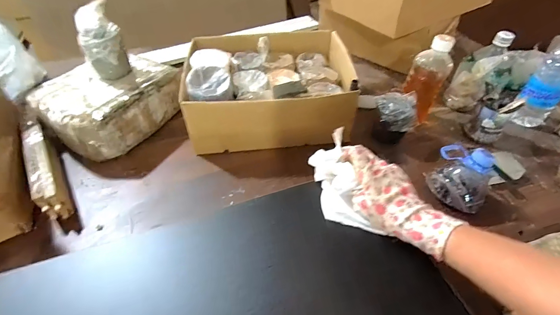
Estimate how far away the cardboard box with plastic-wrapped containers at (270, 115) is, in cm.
64.4
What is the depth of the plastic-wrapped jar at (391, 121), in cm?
60.7
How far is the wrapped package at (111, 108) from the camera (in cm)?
61.6
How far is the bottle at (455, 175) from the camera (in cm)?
50.1
